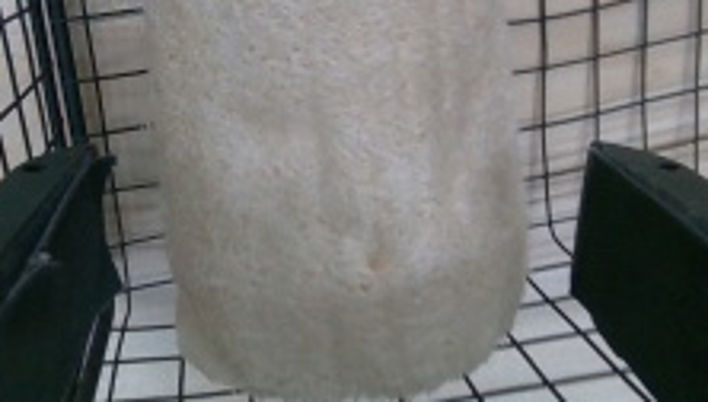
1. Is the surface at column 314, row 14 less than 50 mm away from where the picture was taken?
No
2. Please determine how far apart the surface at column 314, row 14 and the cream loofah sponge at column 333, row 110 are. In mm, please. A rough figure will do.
13 mm
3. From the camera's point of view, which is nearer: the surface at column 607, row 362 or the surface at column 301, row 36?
The surface at column 301, row 36
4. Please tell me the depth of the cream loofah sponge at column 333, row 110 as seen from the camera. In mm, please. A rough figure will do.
96 mm
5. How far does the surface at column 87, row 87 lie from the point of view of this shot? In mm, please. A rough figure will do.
146 mm
